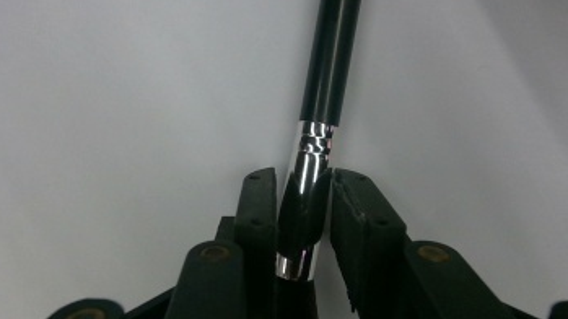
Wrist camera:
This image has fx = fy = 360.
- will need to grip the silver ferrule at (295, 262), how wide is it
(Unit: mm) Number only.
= 11
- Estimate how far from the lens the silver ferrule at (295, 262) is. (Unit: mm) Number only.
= 89
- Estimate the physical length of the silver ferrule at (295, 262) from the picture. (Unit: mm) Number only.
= 39
